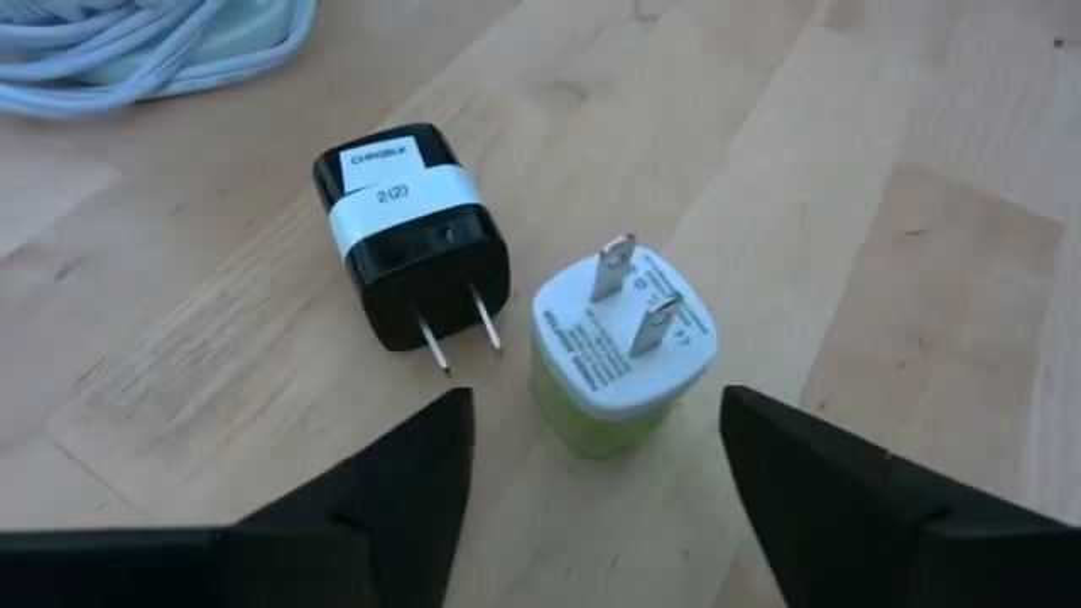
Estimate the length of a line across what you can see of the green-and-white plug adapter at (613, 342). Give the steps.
True size ≈ 4.0 cm
Edge pixels: (544, 412), (680, 276)
Size in the image = √((680 - 544)² + (412 - 276)²) = 192 px
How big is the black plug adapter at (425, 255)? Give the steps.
True size ≈ 4.8 cm
Edge pixels: (374, 134), (457, 330)
Size in the image = √((457 - 374)² + (330 - 134)²) = 213 px
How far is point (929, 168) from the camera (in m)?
0.167
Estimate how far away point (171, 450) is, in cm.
11.9
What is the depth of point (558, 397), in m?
0.106
